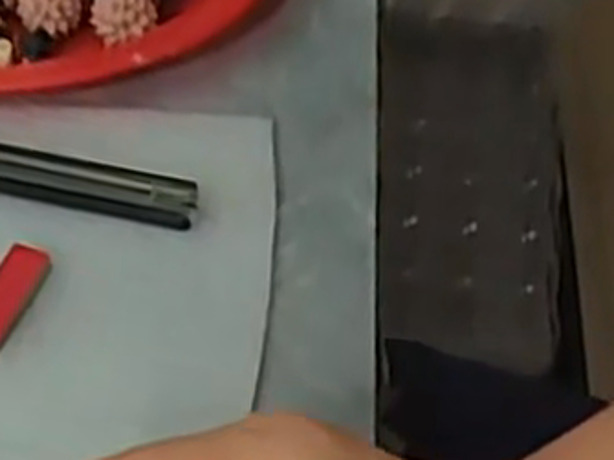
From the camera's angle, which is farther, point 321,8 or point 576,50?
point 576,50

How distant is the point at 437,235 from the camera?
3.584ft

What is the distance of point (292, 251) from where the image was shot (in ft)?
1.27

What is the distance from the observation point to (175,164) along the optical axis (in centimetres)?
39.4

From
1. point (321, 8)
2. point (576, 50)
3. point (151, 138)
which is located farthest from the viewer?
point (576, 50)

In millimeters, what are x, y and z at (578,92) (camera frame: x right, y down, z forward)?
(328, -166, 1595)

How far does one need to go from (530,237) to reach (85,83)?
0.74 metres

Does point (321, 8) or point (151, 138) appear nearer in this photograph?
point (151, 138)

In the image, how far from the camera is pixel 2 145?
15.42 inches

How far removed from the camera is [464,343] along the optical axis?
1040 mm

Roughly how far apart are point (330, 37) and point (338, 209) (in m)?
0.07

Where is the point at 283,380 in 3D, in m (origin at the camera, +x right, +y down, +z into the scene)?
(-0.007, 0.042, 0.366)

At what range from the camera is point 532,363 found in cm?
104.0

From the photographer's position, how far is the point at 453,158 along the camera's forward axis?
3.773ft

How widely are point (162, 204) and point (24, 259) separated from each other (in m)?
0.04

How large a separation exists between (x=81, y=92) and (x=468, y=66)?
0.88 metres

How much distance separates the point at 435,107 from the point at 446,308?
0.723ft

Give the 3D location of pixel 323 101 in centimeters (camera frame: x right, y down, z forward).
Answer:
(0.5, -4.1, 41.9)

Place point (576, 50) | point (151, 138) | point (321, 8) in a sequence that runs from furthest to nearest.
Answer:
point (576, 50) > point (321, 8) > point (151, 138)

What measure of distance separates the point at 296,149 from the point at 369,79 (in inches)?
1.58

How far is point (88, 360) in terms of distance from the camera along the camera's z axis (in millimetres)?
364

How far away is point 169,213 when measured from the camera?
38.3 centimetres
